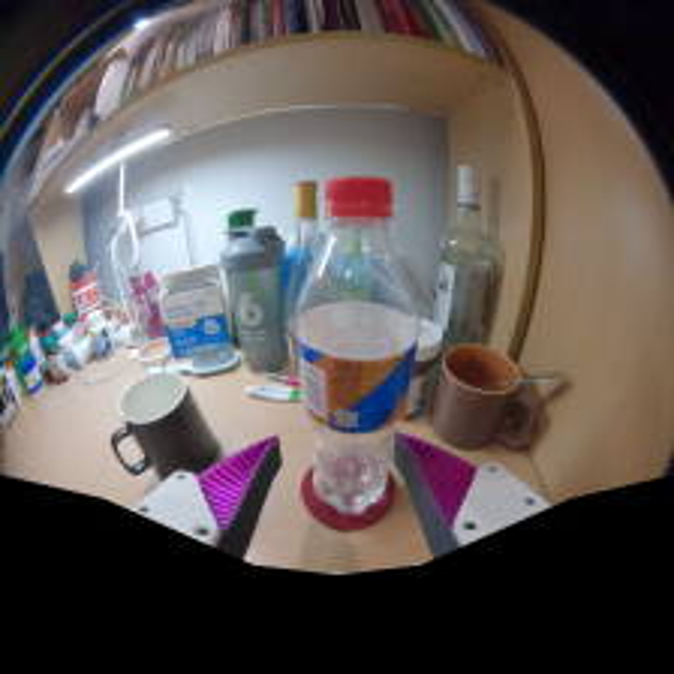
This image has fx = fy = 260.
Query: To reach the red disc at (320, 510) in this image, which way should the bottle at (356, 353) go vertically?
Result: Down.
Query: Along the camera's axes, how far is it from the red disc at (320, 510) to the dark cup at (179, 437) in each of left/right, up/down and forward/back?
Result: Left: 0.140 m / up: 0.063 m / forward: 0.003 m.
Query: Quick check: is the bottle more than 0.074 m wide?
Result: No.
Query: The dark cup is where the bottle has to end up. Which way does it move, left or right?
Result: Left.
Query: Is the red disc farther from or closer to the camera than the bottle? State which.
Result: Farther.
